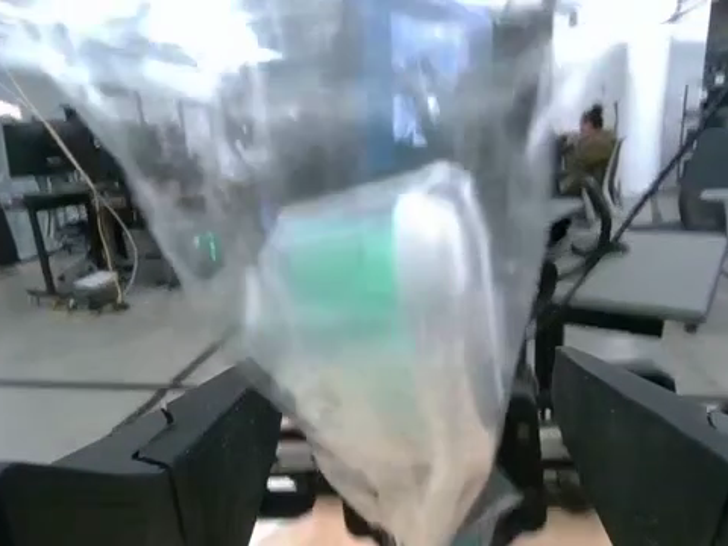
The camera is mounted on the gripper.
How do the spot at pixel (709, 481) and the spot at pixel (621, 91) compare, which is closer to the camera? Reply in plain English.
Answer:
That would be the spot at pixel (709, 481).
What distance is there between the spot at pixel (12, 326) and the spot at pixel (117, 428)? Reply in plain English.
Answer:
Best guess: 206 cm.
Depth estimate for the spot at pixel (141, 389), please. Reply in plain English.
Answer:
259 cm, roughly.
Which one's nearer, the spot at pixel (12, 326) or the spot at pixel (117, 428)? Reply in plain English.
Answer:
The spot at pixel (117, 428) is closer.
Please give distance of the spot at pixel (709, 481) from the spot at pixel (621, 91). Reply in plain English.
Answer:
My estimate is 529 cm.
